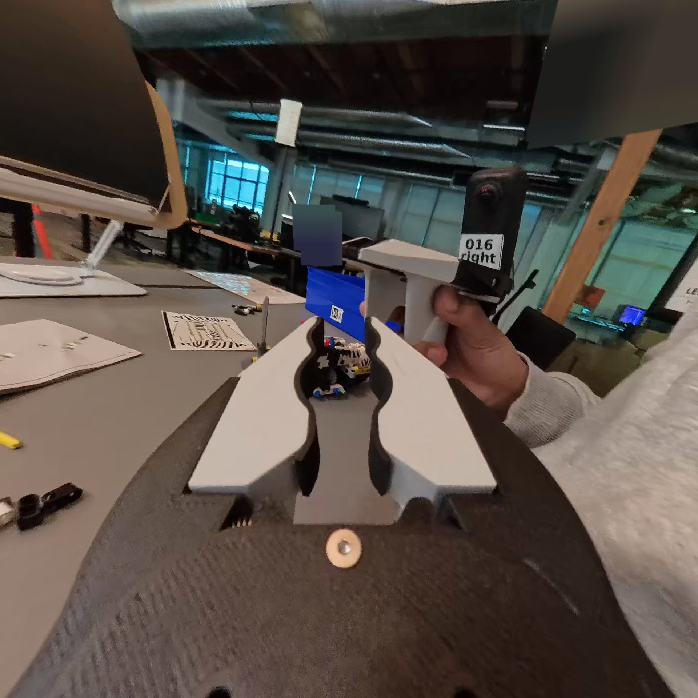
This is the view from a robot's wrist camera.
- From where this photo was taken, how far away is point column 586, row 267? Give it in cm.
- 232.4 cm
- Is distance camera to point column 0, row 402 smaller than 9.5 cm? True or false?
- false
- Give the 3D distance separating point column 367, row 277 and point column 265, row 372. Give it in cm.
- 12.4 cm
